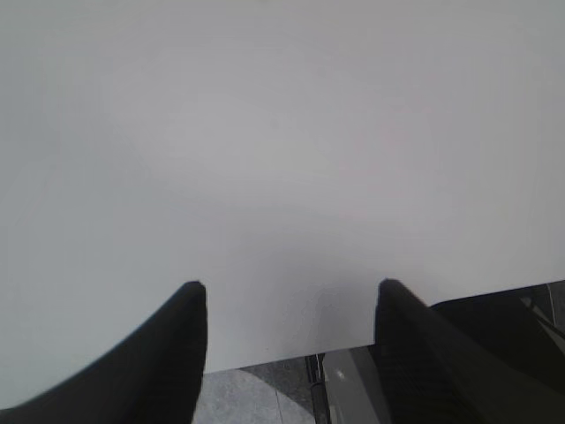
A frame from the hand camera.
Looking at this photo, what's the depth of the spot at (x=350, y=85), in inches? 13.9 inches.
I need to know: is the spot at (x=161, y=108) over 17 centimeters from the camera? Yes.
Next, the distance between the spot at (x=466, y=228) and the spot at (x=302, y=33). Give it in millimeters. 208 millimeters.
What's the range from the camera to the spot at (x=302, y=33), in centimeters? 35.4 centimeters.
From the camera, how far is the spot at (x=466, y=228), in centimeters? 35.6 centimeters.
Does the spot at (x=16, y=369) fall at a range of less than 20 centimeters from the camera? No.
